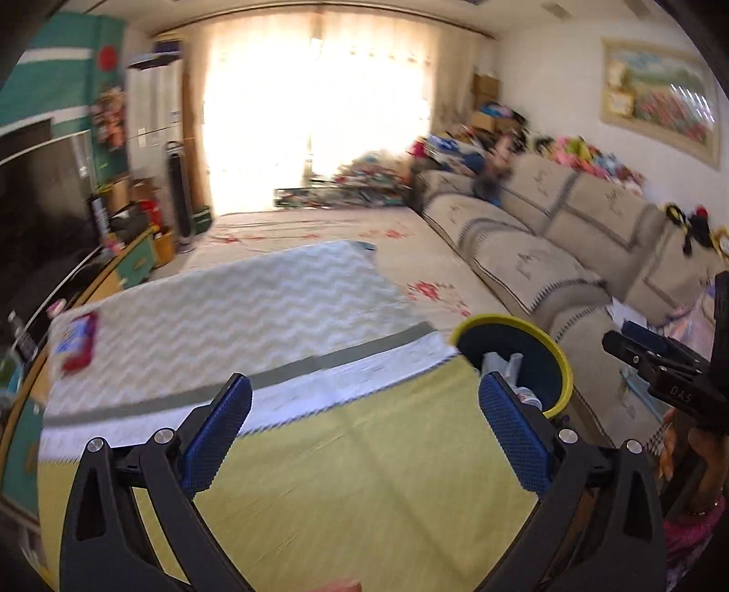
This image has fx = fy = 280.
Input: Could you check if point (406, 225) is closer to the camera than 500 centimetres? (Y/N)
Output: Y
Input: For this image, determine the depth of point (209, 220). I need it in cm. A rough figure will do.
Output: 233 centimetres, roughly.
Input: distance from point (364, 280) to point (464, 415) (cm)? A rough figure will do.
Output: Straight line: 27 centimetres.
Input: What is the depth value of point (199, 186) (cm)? A rough figure will do.
Output: Its depth is about 223 centimetres.
Input: In this picture, how far from the camera is point (554, 239) (cm)? A rough figure will do.
Output: Looks like 146 centimetres.
